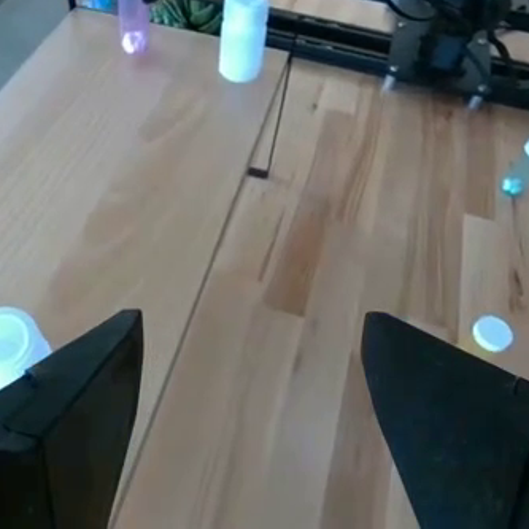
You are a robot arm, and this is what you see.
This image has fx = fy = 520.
Sorting objects by depth in ascending order, with depth measured from the camera, which comes last, the pink-capped bottle at pixel [134, 10] or the white cap at pixel [2, 345]?
a: the white cap
b: the pink-capped bottle
=> b: the pink-capped bottle
To get the white cap at pixel [2, 345] closer to the gripper, should someone slide it right or left in the camera image?
a: left
b: right
=> b: right
To slide the pink-capped bottle at pixel [134, 10] to the horizontal centre of the photo, which way should it move, left or right?
a: right
b: left
=> a: right
Which side edge of the image does the pink-capped bottle at pixel [134, 10] manage to be nearer to than the white cap at pixel [2, 345], left or right?
a: right
b: left
=> a: right
